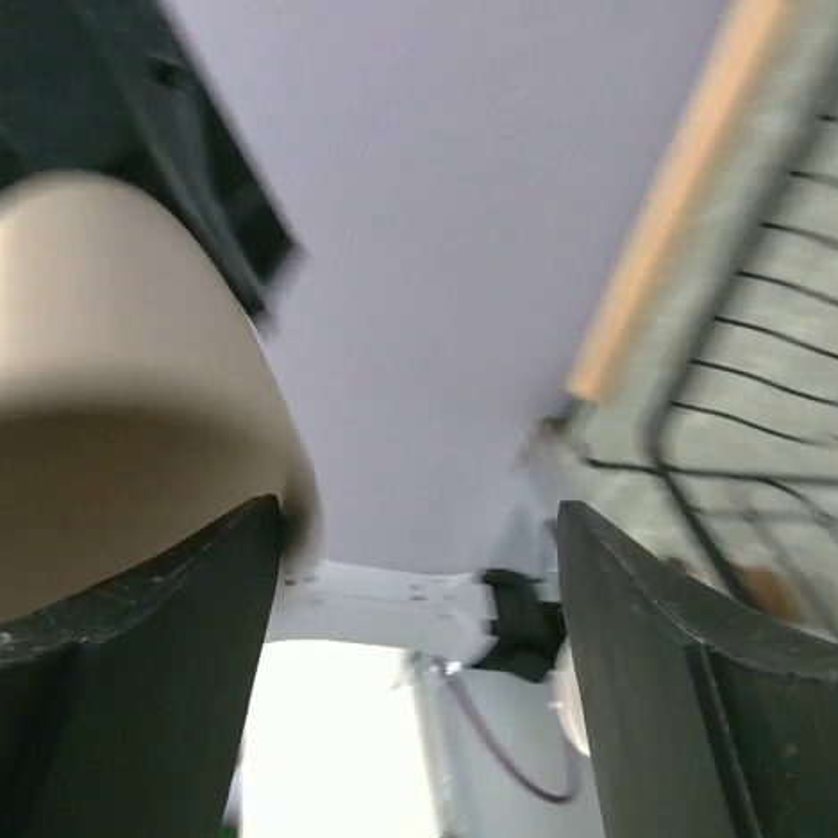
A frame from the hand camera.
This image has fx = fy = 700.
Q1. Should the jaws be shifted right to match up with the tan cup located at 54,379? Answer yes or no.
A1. No.

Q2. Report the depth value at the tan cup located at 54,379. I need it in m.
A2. Measured from the camera, the tan cup located at 54,379 is 0.11 m away.

